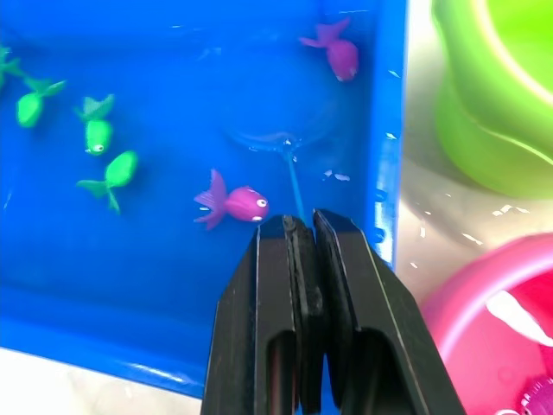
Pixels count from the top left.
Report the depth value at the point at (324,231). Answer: 3.0 in
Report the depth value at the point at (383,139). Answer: 4.4 in
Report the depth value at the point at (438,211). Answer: 6.7 in
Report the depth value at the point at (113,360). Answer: 4.2 in
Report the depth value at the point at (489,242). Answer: 6.4 in
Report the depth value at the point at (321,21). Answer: 7.0 in
